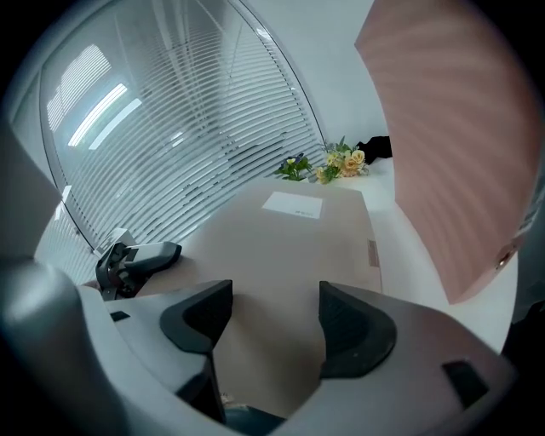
camera-to-spot at column 278, row 141 minus camera-to-spot at column 169, row 131?
14.6 cm

From this vantage point, how far off is the spot at column 220, row 201?
44.2 cm

Could you tell me how far apart the spot at column 278, row 141 and the spot at column 207, row 151 really are?
26.0 cm

